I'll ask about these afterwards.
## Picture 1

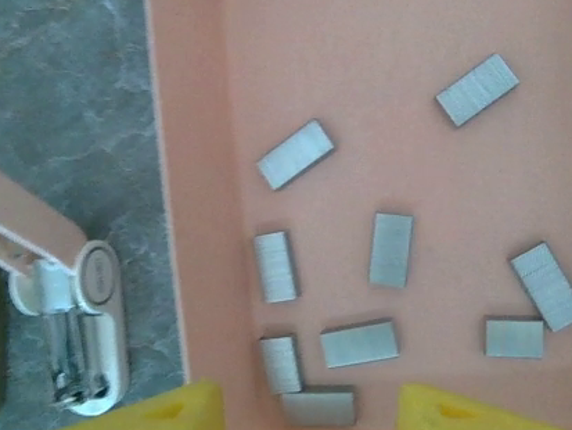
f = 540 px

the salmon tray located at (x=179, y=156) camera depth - 0.159 m
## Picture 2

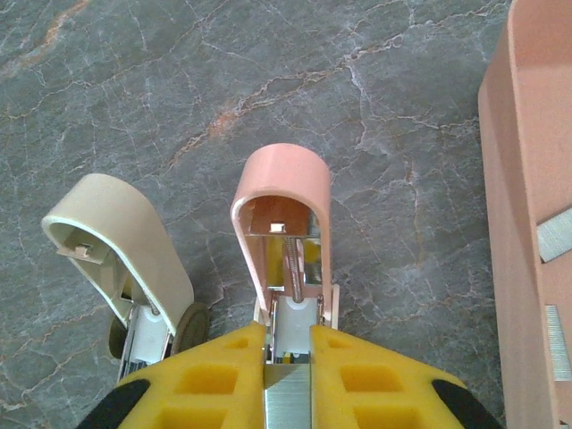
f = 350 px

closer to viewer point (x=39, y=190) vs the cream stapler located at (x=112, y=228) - the cream stapler located at (x=112, y=228)
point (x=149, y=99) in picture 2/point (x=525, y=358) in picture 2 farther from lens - point (x=149, y=99) in picture 2
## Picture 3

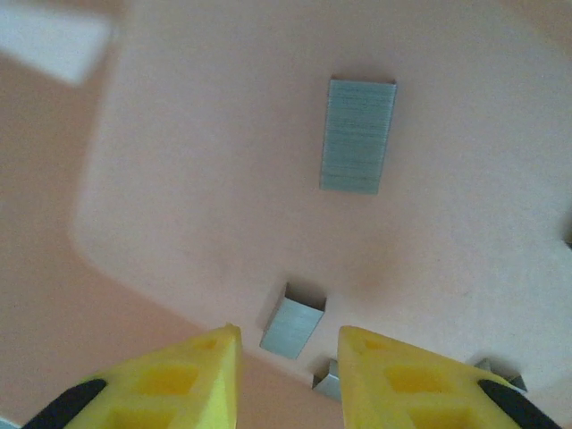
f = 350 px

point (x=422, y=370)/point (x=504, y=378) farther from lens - point (x=504, y=378)
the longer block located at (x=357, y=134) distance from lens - 0.070 m
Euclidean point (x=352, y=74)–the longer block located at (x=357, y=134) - 0.012 m
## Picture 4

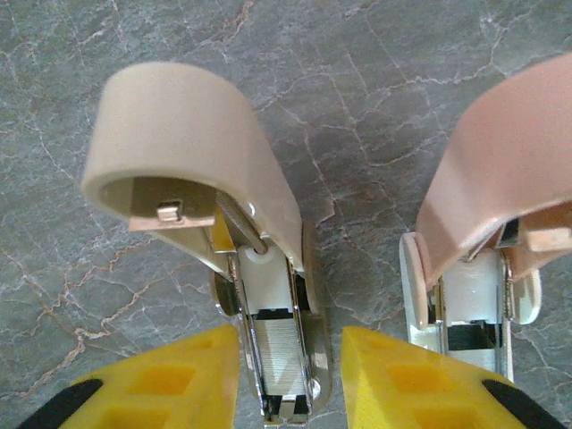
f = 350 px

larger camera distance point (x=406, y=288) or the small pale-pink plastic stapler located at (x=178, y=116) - point (x=406, y=288)
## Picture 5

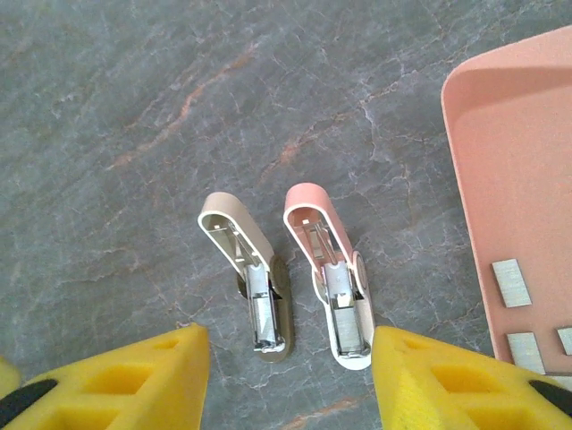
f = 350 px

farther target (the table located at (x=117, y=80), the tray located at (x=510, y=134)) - the table
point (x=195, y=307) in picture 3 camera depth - 0.112 m
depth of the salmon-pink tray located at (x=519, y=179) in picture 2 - 0.094 m
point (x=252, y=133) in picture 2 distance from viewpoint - 0.154 m
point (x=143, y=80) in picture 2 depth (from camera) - 0.169 m
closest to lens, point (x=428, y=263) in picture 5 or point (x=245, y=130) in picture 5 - point (x=428, y=263) in picture 5
